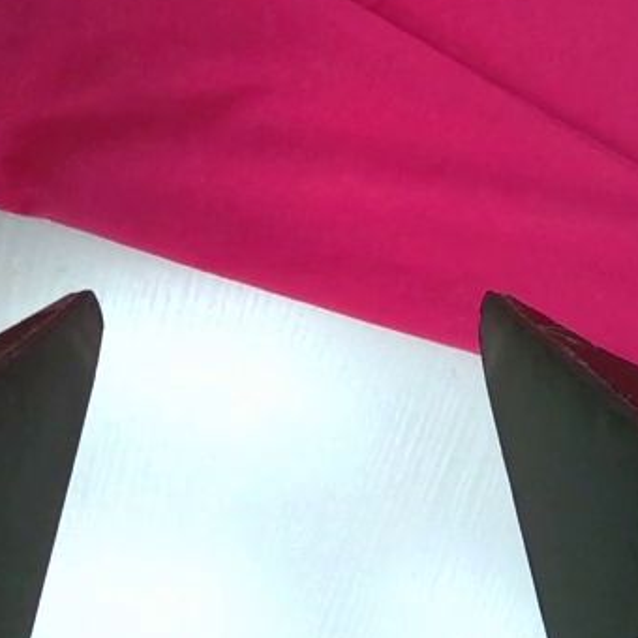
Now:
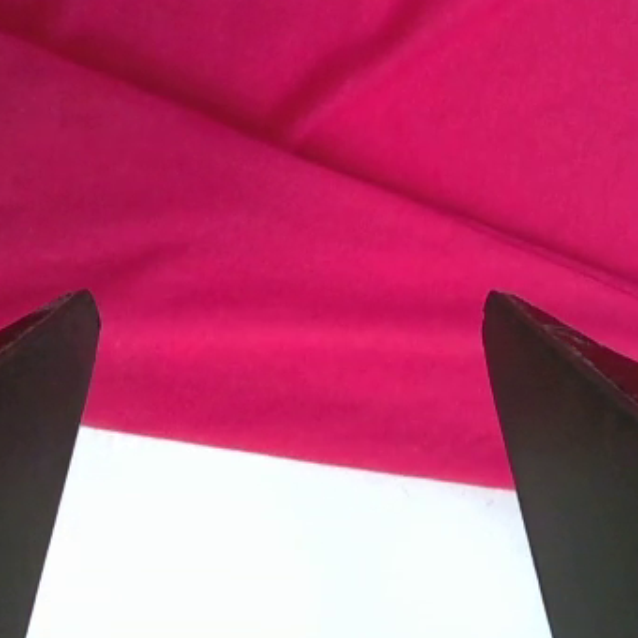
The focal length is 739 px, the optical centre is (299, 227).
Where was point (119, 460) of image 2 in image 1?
[192, 300]
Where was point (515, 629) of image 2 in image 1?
hidden
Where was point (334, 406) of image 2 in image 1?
[391, 265]
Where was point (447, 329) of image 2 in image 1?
[496, 199]
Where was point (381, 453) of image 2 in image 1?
[431, 320]
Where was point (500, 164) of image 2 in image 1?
[545, 46]
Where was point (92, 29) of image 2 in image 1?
out of view
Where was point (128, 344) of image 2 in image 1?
[213, 178]
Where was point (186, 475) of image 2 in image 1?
[252, 323]
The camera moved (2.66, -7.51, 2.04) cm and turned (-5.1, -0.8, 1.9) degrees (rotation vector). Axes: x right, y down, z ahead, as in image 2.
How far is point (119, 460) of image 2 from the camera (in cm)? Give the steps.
Match in image 1: (192, 300)
Lens distortion: small
Without the rotation = (192, 300) rotated by (5.1, 0.8, -1.9) degrees = (204, 237)
Disparity in y = 237 - 460 = -223 px
Pixels from centre = 237 - 227 = 10 px
Depth = (focal length * move down - pixels from centre * move ahead) / disparity = (739 * (-7.51) - 10 * 2.04) / (-223) = (-5549.89 - 20.4) / (-223) = -5570.29 / (-223) = 25.0 cm
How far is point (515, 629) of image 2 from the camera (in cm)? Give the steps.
Match in image 1: hidden, so can't triangulate
Depth by eye ~ 32.7 cm
